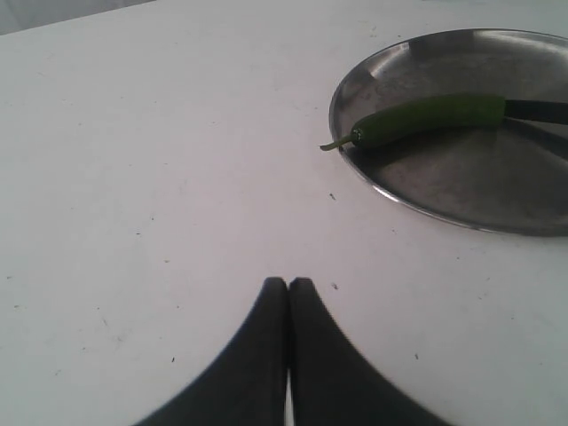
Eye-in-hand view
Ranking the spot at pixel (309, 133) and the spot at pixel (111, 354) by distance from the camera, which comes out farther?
spot at pixel (309, 133)
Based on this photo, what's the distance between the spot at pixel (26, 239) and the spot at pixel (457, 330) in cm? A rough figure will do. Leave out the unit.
30
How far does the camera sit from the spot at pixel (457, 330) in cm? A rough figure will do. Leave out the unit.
24
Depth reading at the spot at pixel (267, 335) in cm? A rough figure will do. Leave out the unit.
9
